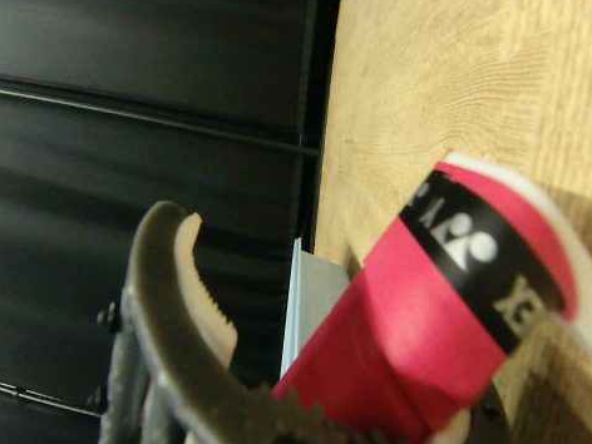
Need depth of the point at (64, 241) from the camera.
A. 74cm
B. 117cm
C. 47cm
-> A
Is the point at (237, 55) out past 80cm from the camera?
A. Yes
B. No
-> B
Determine the distance from the point at (19, 359) to the point at (100, 65).
A. 21cm
B. 120cm
C. 66cm
D. 37cm
-> C
Which is more close to camera, the point at (19, 359) or the point at (20, 157)?
A. the point at (19, 359)
B. the point at (20, 157)
-> B
Depth reading at the point at (195, 131)?
A. 63cm
B. 30cm
C. 130cm
D. 15cm
-> A
Work out how far the point at (39, 97) is from the camera's viewpoint.
A. 30cm
B. 21cm
C. 43cm
D. 62cm
-> D
